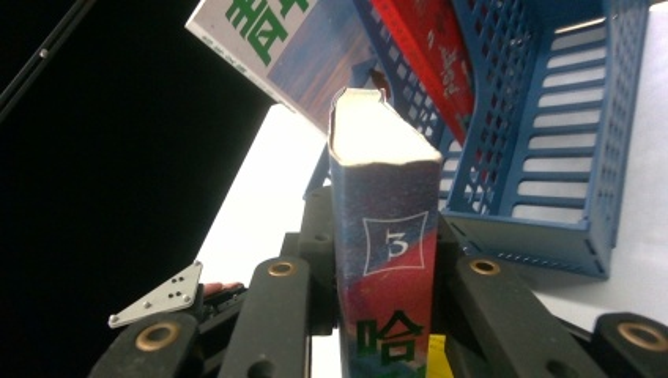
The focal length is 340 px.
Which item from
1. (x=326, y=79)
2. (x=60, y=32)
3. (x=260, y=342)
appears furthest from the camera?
(x=60, y=32)

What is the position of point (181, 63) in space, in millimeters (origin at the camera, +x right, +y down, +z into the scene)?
(-613, -511, 1378)

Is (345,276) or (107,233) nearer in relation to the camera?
(345,276)

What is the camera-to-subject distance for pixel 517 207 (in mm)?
300

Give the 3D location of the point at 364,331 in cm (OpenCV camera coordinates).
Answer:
(0.7, 3.1, 7.4)

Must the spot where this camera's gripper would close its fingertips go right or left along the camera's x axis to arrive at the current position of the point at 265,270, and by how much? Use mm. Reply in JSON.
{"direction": "left", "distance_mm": 23}

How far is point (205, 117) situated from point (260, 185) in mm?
997

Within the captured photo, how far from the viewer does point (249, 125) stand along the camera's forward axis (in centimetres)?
161.2

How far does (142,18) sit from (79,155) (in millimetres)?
555

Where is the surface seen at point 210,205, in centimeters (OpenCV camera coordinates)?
(-55.0, 7.0, 152.5)

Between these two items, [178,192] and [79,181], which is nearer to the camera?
[79,181]

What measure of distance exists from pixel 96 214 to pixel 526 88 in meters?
1.379

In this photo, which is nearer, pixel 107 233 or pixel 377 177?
pixel 377 177

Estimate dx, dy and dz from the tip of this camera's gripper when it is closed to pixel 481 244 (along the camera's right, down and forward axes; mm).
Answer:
(110, 38, 162)

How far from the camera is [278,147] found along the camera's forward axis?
63.9cm

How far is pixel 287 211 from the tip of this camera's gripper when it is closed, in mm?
420

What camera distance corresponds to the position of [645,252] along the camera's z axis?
0.758 ft

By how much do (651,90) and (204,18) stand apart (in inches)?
14.37

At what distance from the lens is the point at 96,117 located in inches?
47.03

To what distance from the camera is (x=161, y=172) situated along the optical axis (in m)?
1.364

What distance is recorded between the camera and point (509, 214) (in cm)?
29.8

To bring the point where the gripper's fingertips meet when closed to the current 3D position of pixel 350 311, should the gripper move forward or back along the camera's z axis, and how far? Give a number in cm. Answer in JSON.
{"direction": "back", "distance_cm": 4.1}

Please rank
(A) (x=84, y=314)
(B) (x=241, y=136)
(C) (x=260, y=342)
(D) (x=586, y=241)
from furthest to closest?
(B) (x=241, y=136) > (A) (x=84, y=314) > (D) (x=586, y=241) > (C) (x=260, y=342)

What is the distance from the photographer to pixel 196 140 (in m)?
1.452

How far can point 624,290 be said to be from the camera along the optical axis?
22.9 centimetres

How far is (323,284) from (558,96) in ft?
1.134

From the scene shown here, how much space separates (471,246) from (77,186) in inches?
52.65
